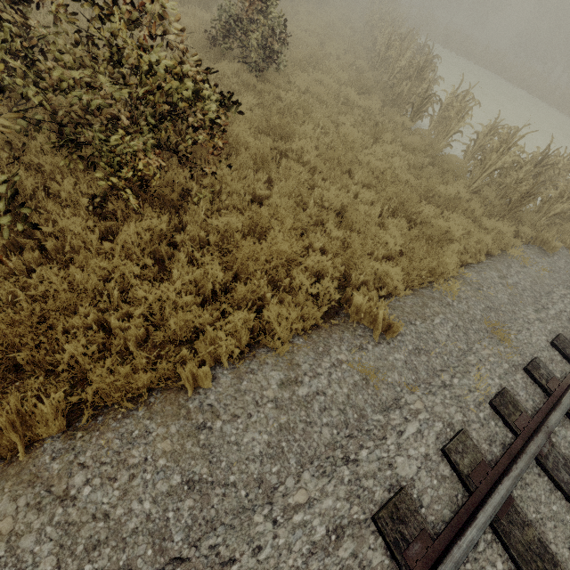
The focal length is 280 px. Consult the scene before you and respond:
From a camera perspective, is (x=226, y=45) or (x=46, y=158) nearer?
(x=46, y=158)

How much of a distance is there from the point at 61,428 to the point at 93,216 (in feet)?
8.83

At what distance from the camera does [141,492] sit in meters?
2.12

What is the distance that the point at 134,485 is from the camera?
2.13m

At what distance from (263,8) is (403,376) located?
8766mm

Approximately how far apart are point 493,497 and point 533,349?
2.70 metres

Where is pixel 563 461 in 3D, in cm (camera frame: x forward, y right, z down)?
(316, 308, 196)

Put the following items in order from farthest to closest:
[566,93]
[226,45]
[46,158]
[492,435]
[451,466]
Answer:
[566,93]
[226,45]
[46,158]
[492,435]
[451,466]

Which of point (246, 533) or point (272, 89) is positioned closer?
point (246, 533)

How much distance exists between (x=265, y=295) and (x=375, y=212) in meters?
3.49

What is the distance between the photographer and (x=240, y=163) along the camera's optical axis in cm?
537

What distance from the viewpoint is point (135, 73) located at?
3609mm

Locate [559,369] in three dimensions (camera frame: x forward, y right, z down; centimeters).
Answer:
(417, 402, 123)

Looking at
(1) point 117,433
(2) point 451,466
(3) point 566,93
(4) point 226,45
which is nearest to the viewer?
(1) point 117,433

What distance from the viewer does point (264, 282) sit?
12.9 feet

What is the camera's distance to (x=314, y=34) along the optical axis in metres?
13.0

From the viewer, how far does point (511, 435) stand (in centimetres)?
323

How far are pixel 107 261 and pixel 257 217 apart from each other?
2093 mm

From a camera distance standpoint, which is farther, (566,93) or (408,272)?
(566,93)

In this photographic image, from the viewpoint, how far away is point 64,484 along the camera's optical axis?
2.05 m

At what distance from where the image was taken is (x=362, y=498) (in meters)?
2.41

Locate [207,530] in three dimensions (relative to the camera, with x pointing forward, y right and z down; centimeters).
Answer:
(211, -58, 181)

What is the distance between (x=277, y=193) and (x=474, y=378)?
13.7 feet
